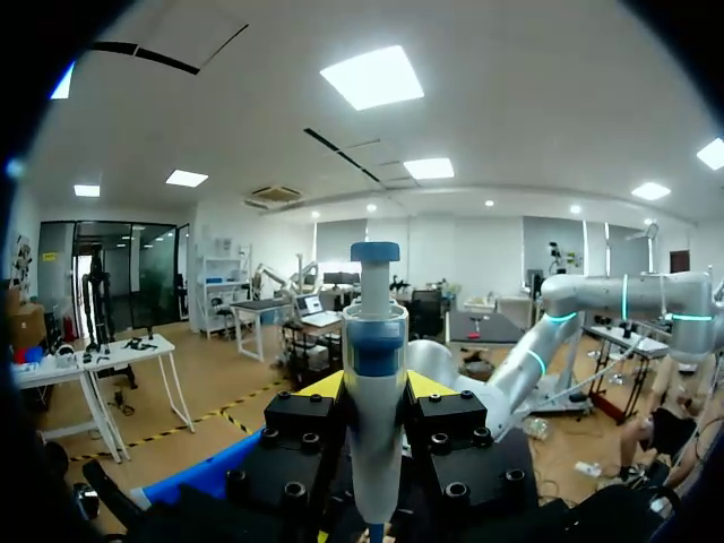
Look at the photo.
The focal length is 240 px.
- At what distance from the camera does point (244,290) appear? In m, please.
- Approximately 4.61 m.
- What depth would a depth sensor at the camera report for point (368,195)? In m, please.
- It's about 4.02 m away.
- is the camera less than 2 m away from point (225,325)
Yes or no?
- No.
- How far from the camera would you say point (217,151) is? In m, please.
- 2.02 m, roughly.
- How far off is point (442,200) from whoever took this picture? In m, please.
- I'd say 4.13 m.
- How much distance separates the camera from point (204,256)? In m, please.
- About 3.55 m.
